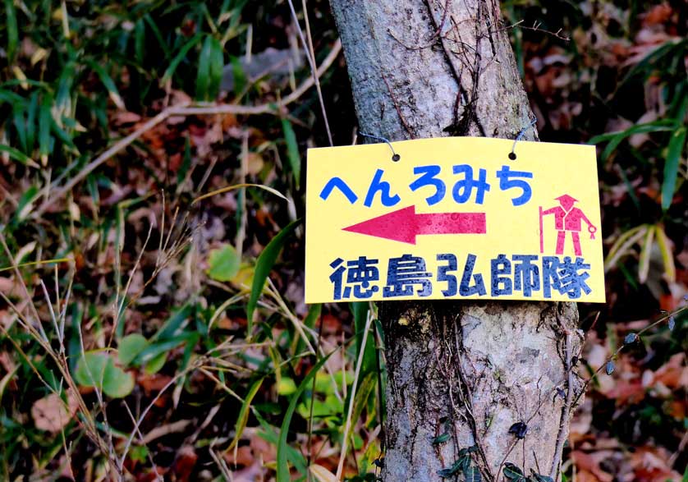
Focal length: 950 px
The green grass blade at x=267, y=268 is roughly 2.0cm across.
The actual length of the rectangular sign board is close to 28.4cm.
